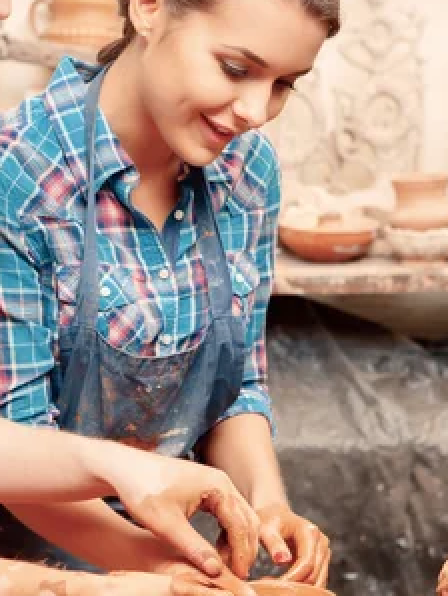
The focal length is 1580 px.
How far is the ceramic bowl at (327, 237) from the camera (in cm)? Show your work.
Endpoints: (278, 240), (374, 240)
Physical size ≈ 32.8 cm
Size in the image = 374 - 278 = 96 px
Depth = focal length * physical size / size in the image = 1580 * 32.8 / 96 = 539.8 cm
